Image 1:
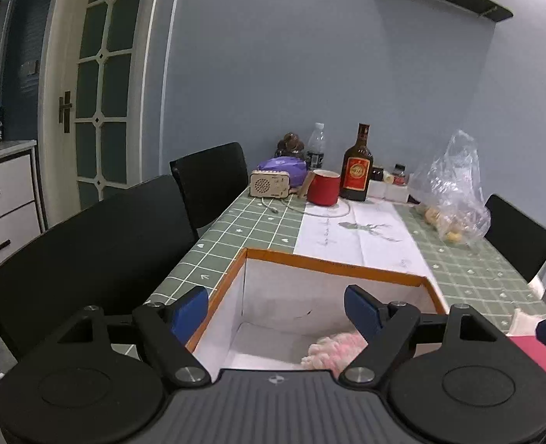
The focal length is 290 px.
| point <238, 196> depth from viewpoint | 32.0 in. |
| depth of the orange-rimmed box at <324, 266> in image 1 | 11.9 in. |
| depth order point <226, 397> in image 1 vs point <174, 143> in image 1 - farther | Point <174, 143> in image 1. |
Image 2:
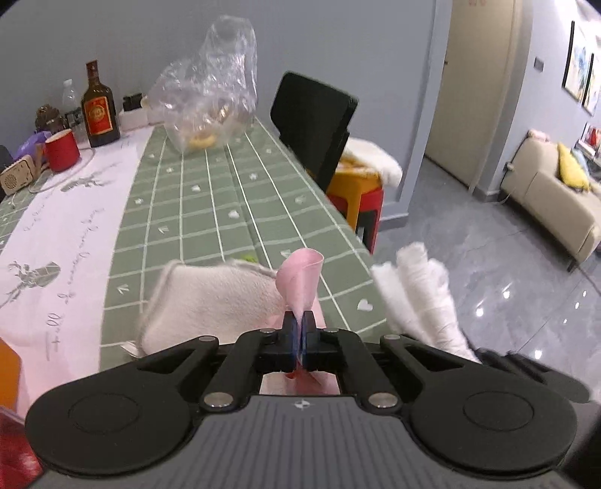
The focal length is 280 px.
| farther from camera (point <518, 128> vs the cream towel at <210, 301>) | Point <518, 128>. |
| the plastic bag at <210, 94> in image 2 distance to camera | 18.4 in. |
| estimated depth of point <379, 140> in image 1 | 38.7 in. |
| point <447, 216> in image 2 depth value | 66.8 in. |
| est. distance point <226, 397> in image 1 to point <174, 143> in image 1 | 46.9 in. |
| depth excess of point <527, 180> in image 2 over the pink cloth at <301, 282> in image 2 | 57.5 in. |
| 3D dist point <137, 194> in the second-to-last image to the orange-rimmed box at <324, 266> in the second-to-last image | 12.5 in. |
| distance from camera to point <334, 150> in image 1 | 40.4 in. |
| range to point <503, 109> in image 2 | 57.7 in. |
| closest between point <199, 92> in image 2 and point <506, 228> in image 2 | Point <199, 92> in image 2. |
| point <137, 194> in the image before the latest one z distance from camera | 16.9 in. |
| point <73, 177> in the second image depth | 17.8 in. |
